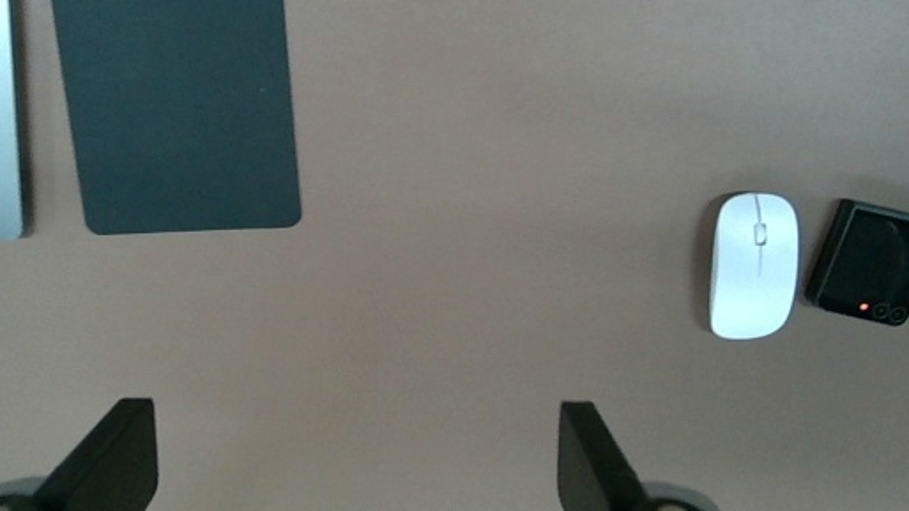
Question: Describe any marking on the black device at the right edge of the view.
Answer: It has a small glowing red dot beside two dark circles near its lower edge.

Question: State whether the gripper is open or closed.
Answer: Wide open.

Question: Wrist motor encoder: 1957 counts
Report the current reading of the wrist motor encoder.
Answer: The wrist motor encoder reads 1957 counts.

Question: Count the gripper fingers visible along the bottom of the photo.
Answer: There are two gripper fingers visible.

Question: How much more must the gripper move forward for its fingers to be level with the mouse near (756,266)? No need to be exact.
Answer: around 320 mm

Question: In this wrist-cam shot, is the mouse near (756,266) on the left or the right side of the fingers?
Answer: right

